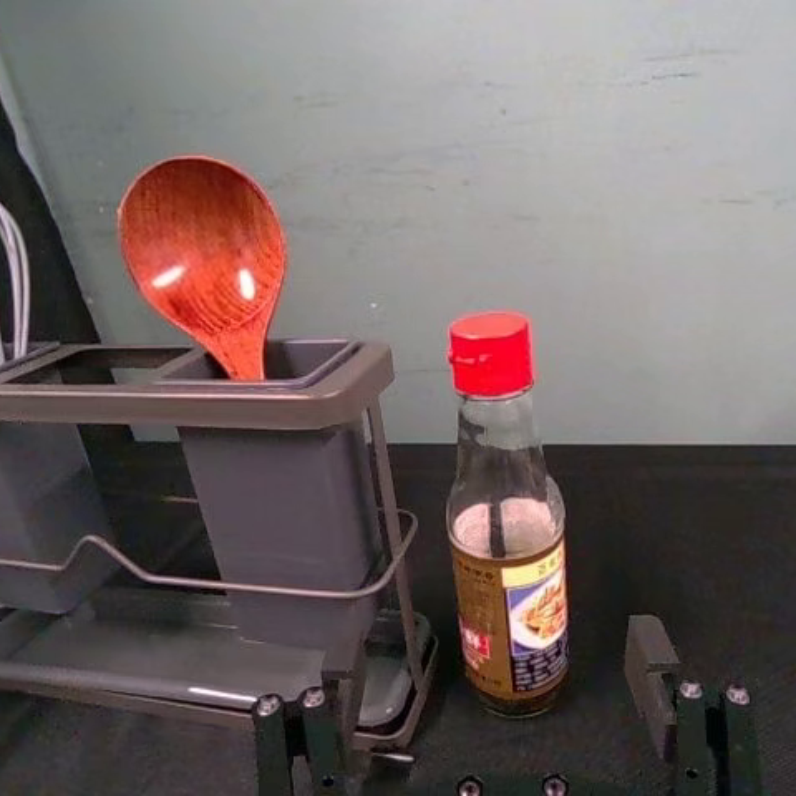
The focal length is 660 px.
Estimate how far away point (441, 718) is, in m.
0.29
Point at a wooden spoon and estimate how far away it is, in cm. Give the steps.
Pixel: (206, 249)
Opposite edges: (134, 181), (275, 310)
Span in the image = √((275 - 134)² + (310 - 181)²) = 191 px
Real span ≈ 6.9 cm
Depth = focal length × real span / span in the image = 660 × 6.9 / 191 = 23.8 cm
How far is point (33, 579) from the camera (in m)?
0.30
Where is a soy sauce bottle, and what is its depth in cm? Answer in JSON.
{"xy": [511, 619], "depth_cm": 26.0}
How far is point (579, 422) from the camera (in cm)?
83.8
